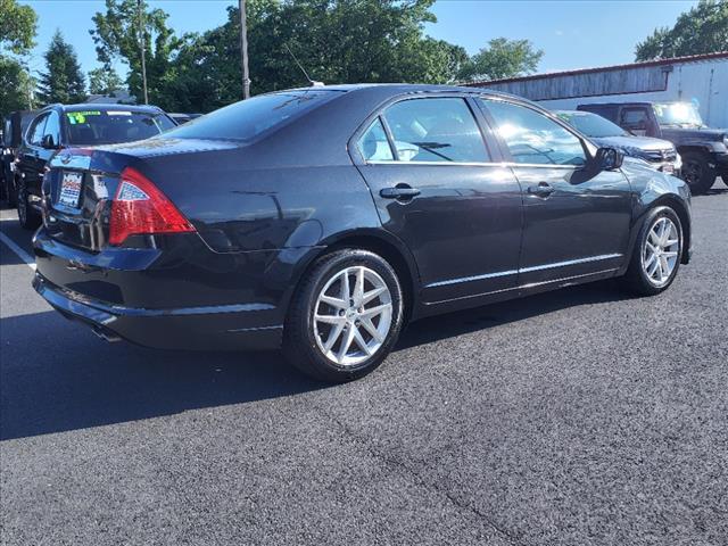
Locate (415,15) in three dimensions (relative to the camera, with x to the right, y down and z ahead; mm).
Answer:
(2769, -13782, 37031)

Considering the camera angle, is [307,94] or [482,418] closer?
[482,418]

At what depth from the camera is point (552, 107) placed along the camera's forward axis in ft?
101

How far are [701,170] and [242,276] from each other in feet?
41.6

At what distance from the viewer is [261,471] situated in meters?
2.88

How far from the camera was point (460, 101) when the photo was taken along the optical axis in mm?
4359

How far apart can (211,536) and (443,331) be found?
2.57m

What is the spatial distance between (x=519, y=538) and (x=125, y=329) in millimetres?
2013

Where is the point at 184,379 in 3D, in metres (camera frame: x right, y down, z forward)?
(-1.02, 0.61, 3.95)

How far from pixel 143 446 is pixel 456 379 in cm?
166

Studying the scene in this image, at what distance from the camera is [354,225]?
143 inches

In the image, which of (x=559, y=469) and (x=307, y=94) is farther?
(x=307, y=94)

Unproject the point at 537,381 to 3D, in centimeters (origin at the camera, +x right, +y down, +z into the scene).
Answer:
(94, 59, 374)

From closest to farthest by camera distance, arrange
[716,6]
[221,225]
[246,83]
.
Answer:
[221,225], [246,83], [716,6]

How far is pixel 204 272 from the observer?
129 inches

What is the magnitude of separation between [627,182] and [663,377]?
1.83 m

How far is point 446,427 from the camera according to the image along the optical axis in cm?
323

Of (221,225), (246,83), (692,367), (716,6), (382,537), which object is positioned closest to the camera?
(382,537)

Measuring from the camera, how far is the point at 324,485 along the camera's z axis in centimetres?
276

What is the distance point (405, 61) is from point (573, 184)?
110 feet

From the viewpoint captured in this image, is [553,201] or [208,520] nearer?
[208,520]

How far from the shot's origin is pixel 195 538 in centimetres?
243

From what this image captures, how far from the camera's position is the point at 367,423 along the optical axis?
330cm
